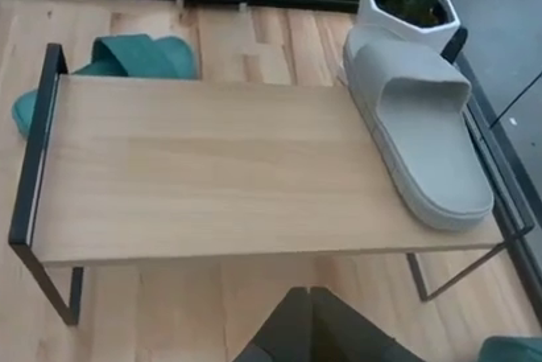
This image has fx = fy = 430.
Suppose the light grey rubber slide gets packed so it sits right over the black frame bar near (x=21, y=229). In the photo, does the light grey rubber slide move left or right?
Left

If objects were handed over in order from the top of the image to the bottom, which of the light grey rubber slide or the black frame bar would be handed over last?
The black frame bar

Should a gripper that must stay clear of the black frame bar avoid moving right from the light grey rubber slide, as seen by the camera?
No

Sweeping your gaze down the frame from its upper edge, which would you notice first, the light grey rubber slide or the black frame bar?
The light grey rubber slide

